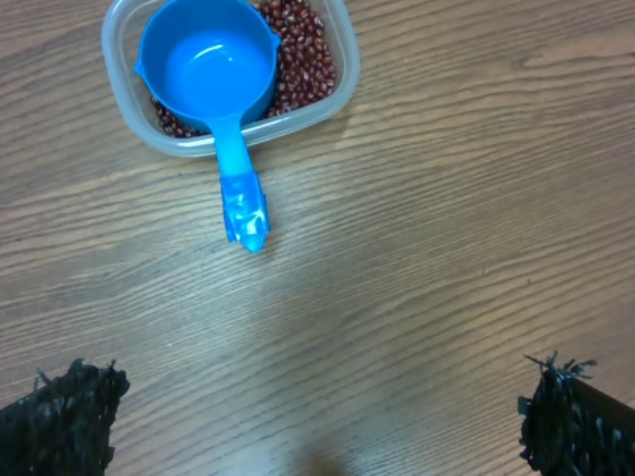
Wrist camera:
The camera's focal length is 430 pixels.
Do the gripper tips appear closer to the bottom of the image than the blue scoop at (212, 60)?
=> Yes.
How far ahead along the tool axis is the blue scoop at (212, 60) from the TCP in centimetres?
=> 27.6 centimeters.
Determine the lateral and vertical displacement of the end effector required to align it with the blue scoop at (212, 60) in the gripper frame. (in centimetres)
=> Left: 8.9 centimeters, up: 5.8 centimeters.
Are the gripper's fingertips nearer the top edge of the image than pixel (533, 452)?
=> Yes.
